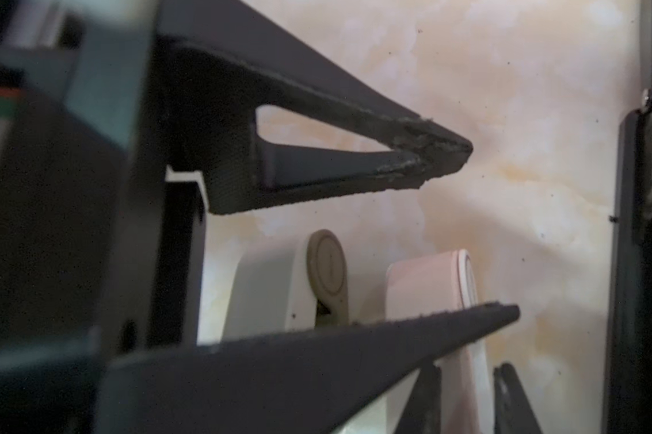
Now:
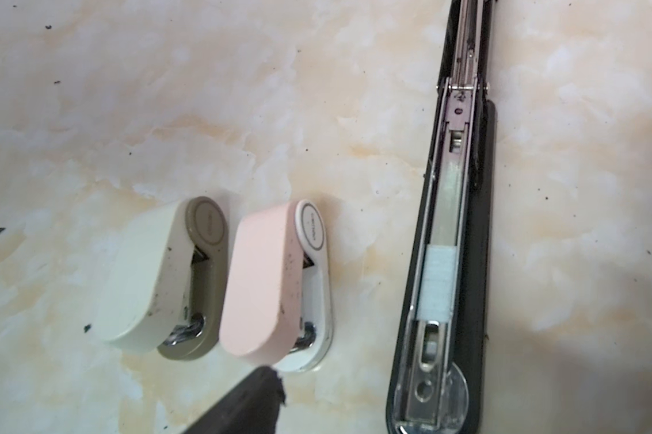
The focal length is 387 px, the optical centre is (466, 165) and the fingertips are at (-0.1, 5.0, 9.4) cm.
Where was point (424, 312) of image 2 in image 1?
out of view
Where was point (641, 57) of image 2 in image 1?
out of view
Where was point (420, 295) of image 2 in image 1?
out of view
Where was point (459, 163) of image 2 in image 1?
out of view
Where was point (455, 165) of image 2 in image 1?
out of view
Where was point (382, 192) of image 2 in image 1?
[551, 236]
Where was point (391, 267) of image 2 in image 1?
[573, 351]
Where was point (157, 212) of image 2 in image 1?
[273, 255]
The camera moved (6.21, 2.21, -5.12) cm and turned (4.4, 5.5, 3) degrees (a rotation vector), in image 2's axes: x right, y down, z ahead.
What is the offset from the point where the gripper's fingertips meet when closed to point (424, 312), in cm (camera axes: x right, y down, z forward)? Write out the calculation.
Match in image 1: out of view, so can't triangulate
Depth ≈ 13.8 cm
Right of the camera ≈ -1.5 cm
Down from the camera ≈ 4.9 cm
Offset = (right, down, depth) − fingertips = (-1.5, 4.9, 13.8) − (-0.1, 5.0, 9.4) = (-1.4, -0.1, 4.4) cm
Between the fingers? no
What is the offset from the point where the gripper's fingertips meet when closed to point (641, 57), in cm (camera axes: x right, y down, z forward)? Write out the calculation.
Match in image 1: out of view, so can't triangulate
Depth ≈ 21.5 cm
Right of the camera ≈ 9.8 cm
Down from the camera ≈ -5.6 cm
Offset = (right, down, depth) − fingertips = (9.8, -5.6, 21.5) − (-0.1, 5.0, 9.4) = (9.9, -10.6, 12.1) cm
Between the fingers? no
